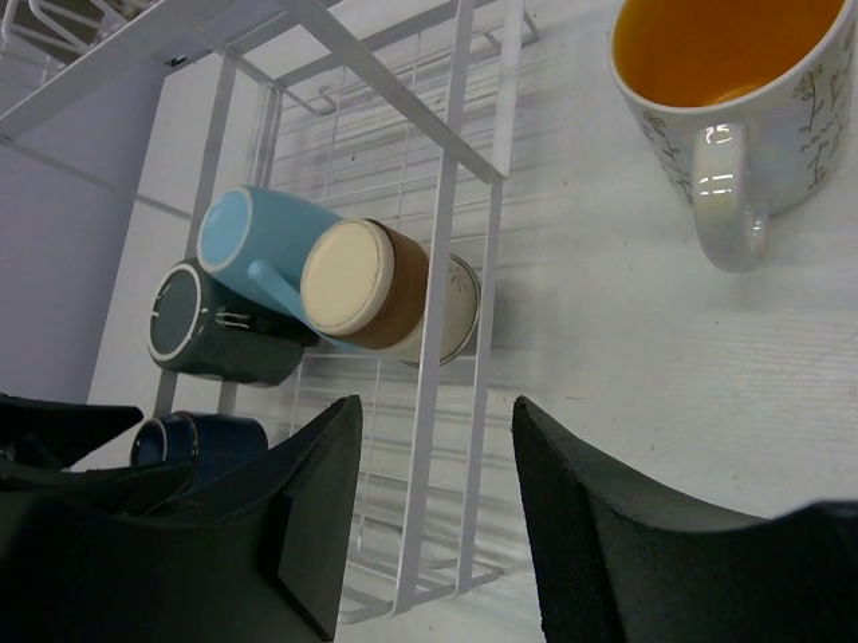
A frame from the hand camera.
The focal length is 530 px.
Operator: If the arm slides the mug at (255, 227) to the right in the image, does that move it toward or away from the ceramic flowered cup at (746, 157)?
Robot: toward
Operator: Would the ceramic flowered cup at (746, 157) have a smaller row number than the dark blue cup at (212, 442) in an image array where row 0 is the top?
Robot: yes
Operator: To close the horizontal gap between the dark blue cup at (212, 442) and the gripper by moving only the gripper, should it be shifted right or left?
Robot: left
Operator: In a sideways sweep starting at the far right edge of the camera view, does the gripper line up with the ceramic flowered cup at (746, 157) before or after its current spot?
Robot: before
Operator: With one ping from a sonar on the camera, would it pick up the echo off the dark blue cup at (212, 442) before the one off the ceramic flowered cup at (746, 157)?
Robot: no
